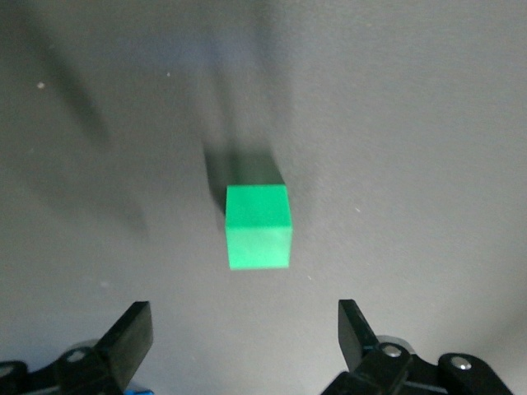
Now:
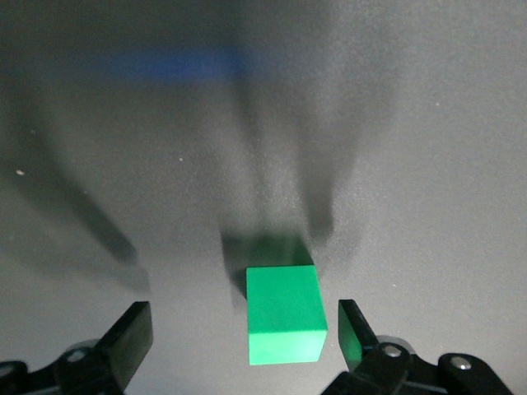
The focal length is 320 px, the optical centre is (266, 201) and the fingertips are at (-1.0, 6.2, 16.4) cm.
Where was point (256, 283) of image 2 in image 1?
[234, 197]
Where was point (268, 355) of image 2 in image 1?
[244, 257]
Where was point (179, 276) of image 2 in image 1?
[170, 198]
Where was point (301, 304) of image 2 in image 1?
[272, 213]
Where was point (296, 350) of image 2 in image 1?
[268, 250]
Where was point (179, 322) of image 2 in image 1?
[172, 247]
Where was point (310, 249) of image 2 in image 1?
[280, 167]
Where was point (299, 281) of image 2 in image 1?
[271, 196]
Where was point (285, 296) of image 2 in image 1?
[258, 206]
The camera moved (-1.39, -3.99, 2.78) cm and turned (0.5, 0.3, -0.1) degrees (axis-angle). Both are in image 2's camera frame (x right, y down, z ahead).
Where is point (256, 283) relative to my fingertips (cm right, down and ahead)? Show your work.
Match in image 1: (234, 197)
Lens distortion: small
Without the rotation = (234, 197) rotated by (-0.5, -0.3, 0.1) degrees = (232, 200)
Disparity in y = 200 − 283 = -83 px
Pixels from centre = 200 − 201 = -1 px
Depth = (focal length × move down − pixels from centre × move ahead) / disparity = (320 × (-3.99) − (-1) × 2.78) / (-83) = (-1276.8 − (-2.78)) / (-83) = -1274.02 / (-83) = 15.3 cm
Right of the camera = (x − centre x) × depth / focal length = (256 − 266) × 15.3 / 320 = -0.5 cm
Down from the camera = (y − centre y) × depth / focal length = (283 − 201) × 15.3 / 320 = 3.9 cm
Offset = (right, down, depth) − fingertips = (-0.5, 3.9, 15.3) − (-1.0, 6.2, 16.4) = (0.5, -2.3, -1.1) cm
Between the fingers? no
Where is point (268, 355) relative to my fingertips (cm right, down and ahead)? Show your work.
Match in image 1: (244, 257)
Lens distortion: small
Without the rotation = (244, 257) rotated by (-0.5, -0.3, 0.1) degrees = (242, 260)
Disparity in y = 260 − 355 = -95 px
Pixels from centre = 260 − 201 = 59 px
Depth = (focal length × move down − pixels from centre × move ahead) / disparity = (320 × (-3.99) − 59 × 2.78) / (-95) = (-1276.8 − 164.02) / (-95) = -1440.82 / (-95) = 15.2 cm
Right of the camera = (x − centre x) × depth / focal length = (268 − 266) × 15.2 / 320 = 0.1 cm
Down from the camera = (y − centre y) × depth / focal length = (355 − 201) × 15.2 / 320 = 7.3 cm
Offset = (right, down, depth) − fingertips = (0.1, 7.3, 15.2) − (-1.0, 6.2, 16.4) = (1.1, 1.1, -1.2) cm
Between the fingers? maybe
